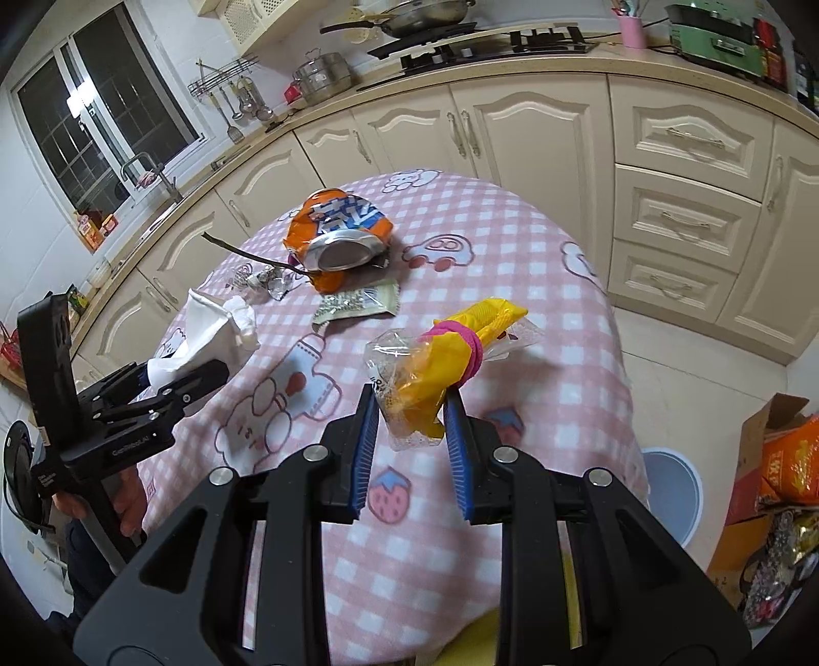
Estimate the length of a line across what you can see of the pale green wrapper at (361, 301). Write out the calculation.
Actual size: about 6.6 cm
Edge pixels: (318, 307), (400, 296)
Size in the image = sqrt((400 - 318)^2 + (307 - 296)^2) = 83 px
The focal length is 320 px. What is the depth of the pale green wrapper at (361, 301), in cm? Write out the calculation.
Distance = focal length * actual size / size in the image = 320 * 6.6 / 83 = 25.4 cm
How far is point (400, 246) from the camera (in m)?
0.293
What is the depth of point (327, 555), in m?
0.134
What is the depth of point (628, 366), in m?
0.783
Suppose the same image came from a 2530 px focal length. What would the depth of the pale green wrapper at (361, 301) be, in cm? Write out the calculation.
Distance = focal length * actual size / size in the image = 2530 * 6.6 / 83 = 201.2 cm
